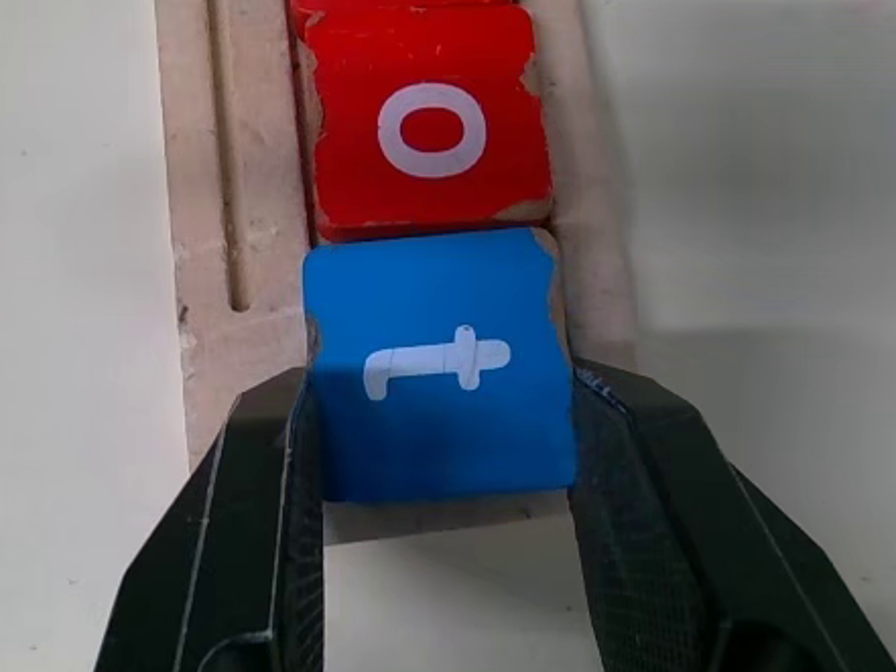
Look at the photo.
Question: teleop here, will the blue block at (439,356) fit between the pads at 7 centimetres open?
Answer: Yes.

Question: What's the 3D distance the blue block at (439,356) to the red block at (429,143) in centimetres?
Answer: 3 centimetres.

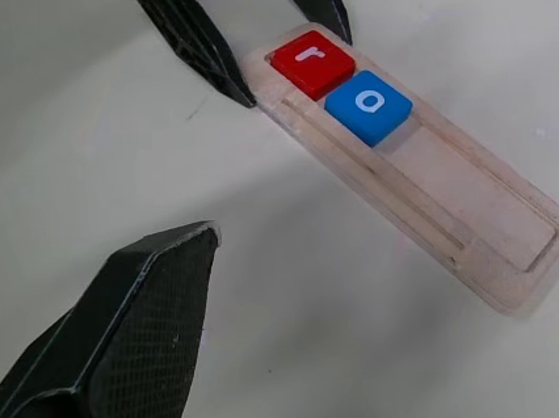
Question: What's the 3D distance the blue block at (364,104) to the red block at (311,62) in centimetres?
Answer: 3 centimetres.

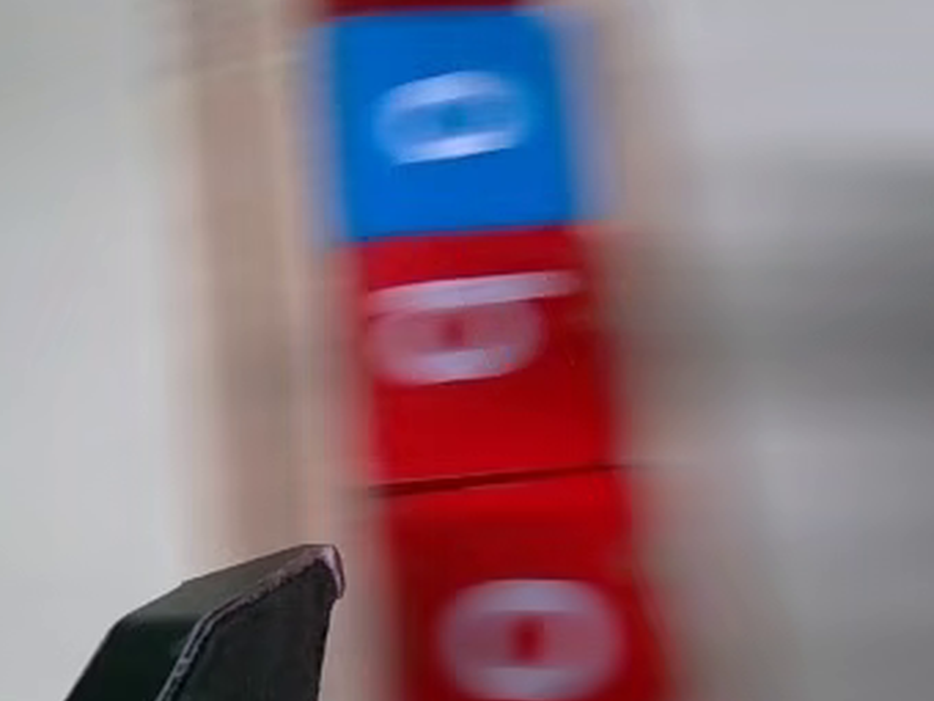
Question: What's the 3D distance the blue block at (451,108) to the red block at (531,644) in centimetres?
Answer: 7 centimetres.

